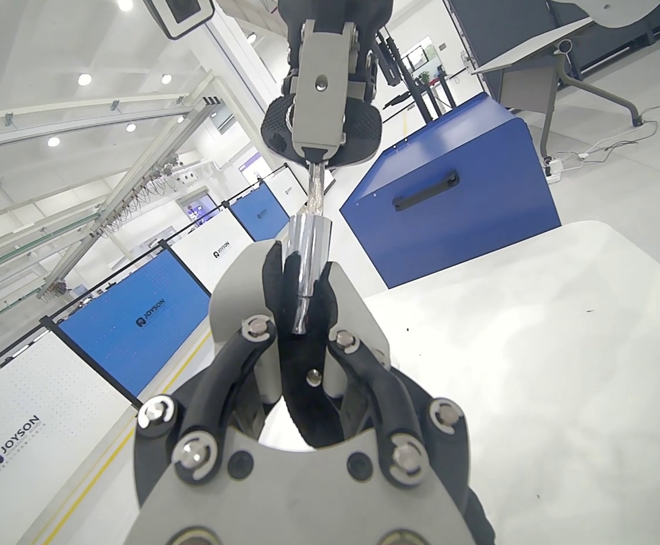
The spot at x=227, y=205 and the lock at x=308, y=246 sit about 470.6cm from each other.
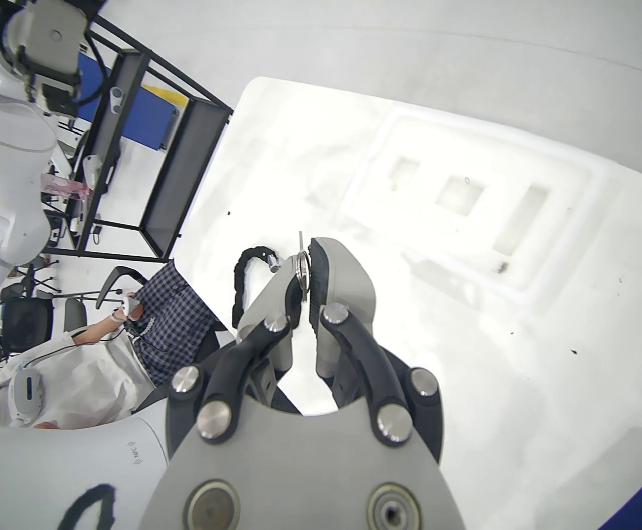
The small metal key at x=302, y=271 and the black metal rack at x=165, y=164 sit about 144.5cm from each other.
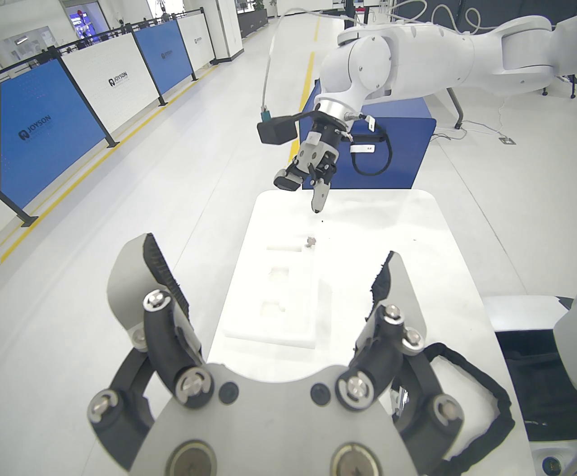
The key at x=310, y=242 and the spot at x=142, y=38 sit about 455.8cm from each other.
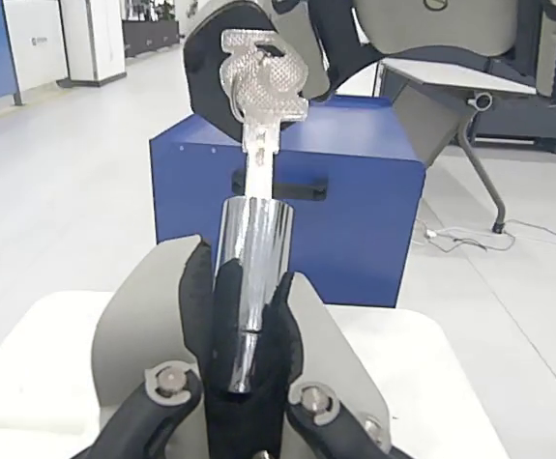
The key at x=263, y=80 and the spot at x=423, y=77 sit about 247.7cm from each other.
